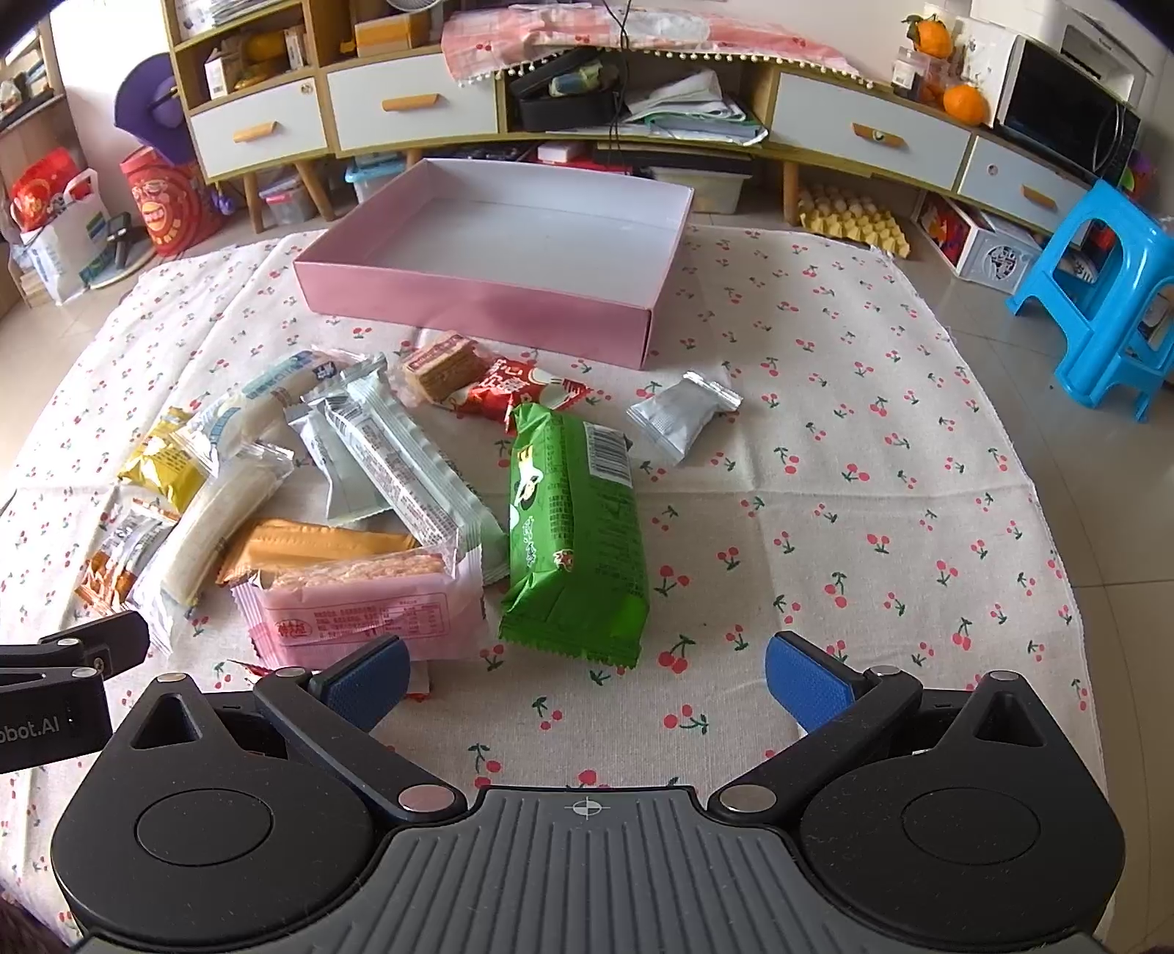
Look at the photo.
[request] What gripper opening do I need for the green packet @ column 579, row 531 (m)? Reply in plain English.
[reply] The green packet @ column 579, row 531 is roughly 0.055 m across.
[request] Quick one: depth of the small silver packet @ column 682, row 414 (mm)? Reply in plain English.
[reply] From where the picture was taken, the small silver packet @ column 682, row 414 is about 283 mm away.
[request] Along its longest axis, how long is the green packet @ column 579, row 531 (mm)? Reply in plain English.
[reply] The estimated length of the green packet @ column 579, row 531 is 99 mm.
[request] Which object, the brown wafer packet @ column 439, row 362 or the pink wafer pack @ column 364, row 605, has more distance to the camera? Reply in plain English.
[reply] For the brown wafer packet @ column 439, row 362 versus the pink wafer pack @ column 364, row 605, the deeper object is the brown wafer packet.
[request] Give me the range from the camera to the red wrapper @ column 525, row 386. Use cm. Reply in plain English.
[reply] Measured from the camera, the red wrapper @ column 525, row 386 is 27.6 cm away.
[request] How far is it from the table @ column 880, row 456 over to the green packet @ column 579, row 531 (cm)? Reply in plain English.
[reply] From the table @ column 880, row 456 to the green packet @ column 579, row 531 it is 20.1 cm.
